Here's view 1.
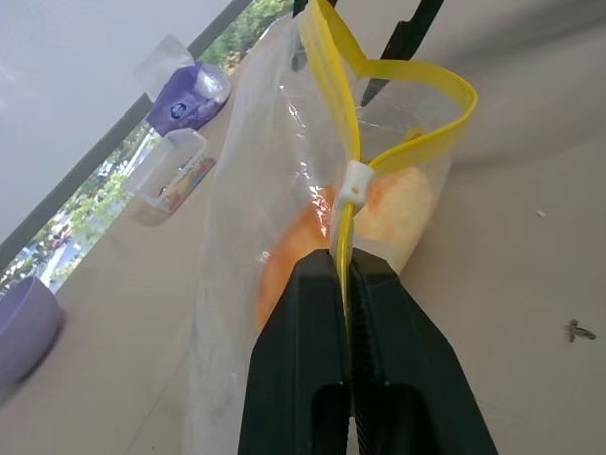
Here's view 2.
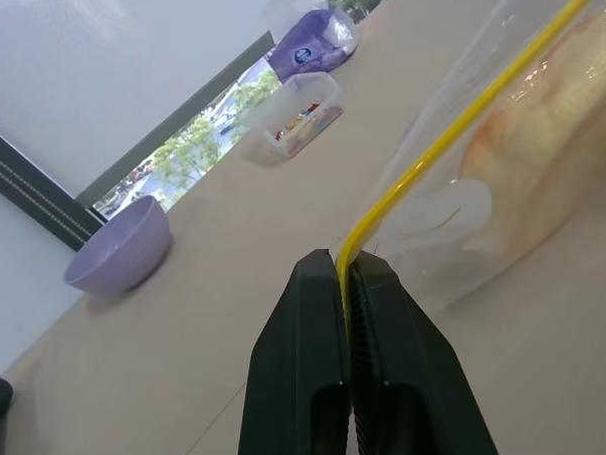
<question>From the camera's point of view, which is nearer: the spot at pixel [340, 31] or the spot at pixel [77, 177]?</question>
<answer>the spot at pixel [340, 31]</answer>
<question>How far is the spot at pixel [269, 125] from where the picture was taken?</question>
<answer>0.510 meters</answer>
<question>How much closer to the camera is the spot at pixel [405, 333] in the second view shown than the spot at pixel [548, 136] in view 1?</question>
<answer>0.109 meters</answer>
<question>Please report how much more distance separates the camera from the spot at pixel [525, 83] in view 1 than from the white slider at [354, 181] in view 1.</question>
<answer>0.120 meters</answer>
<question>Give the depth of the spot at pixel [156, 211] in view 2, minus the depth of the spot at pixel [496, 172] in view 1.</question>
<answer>0.234 meters</answer>
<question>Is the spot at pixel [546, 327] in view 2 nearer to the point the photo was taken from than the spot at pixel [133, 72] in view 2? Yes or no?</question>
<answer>yes</answer>
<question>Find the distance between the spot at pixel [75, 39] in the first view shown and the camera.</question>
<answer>0.690 meters</answer>
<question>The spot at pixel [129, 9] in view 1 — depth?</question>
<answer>0.730 meters</answer>
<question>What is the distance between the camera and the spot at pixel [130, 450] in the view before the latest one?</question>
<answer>0.215 meters</answer>
